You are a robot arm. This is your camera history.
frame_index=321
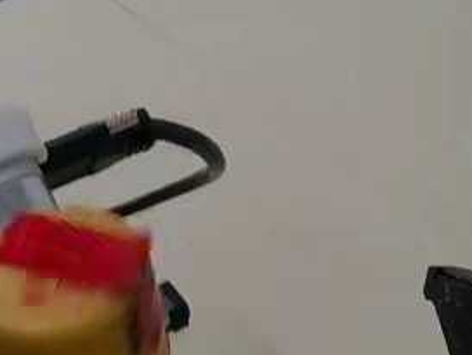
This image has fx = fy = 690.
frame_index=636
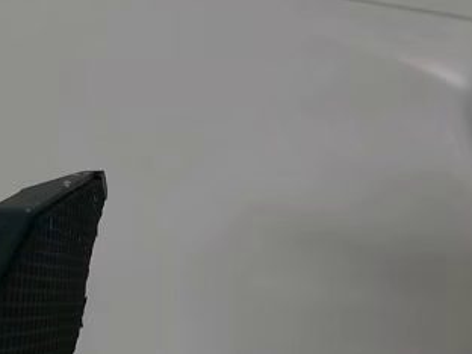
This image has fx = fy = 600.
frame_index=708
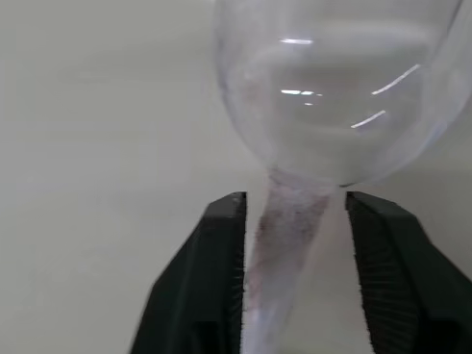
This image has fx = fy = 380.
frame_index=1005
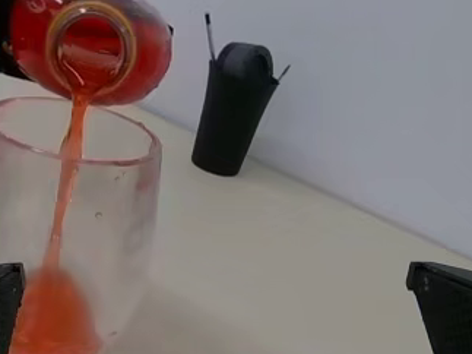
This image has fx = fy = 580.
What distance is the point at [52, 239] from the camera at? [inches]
7.0 inches
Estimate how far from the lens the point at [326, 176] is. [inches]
27.7 inches
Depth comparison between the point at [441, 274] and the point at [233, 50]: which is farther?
The point at [233, 50]
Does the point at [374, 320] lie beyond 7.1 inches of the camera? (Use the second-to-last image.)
No
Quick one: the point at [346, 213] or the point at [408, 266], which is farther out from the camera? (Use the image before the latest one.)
The point at [346, 213]
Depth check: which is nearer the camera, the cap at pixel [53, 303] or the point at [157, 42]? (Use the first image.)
The cap at pixel [53, 303]
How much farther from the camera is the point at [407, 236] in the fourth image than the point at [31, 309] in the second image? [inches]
23.4 inches
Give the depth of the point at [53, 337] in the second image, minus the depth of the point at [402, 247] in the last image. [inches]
-21.7 inches
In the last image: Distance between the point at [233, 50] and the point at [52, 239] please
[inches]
19.1 inches
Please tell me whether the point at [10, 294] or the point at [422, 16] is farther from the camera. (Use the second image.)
The point at [422, 16]
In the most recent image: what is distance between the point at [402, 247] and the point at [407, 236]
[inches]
1.5 inches
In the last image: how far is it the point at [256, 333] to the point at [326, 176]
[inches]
12.9 inches
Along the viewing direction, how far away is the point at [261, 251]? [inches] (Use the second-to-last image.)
3.9 inches
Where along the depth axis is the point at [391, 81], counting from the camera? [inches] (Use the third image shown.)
4.2 inches
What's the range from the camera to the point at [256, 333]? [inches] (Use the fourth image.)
16.1 inches
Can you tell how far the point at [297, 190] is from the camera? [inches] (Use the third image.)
4.1 inches
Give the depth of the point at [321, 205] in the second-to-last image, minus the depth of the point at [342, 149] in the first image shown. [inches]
-13.7 inches
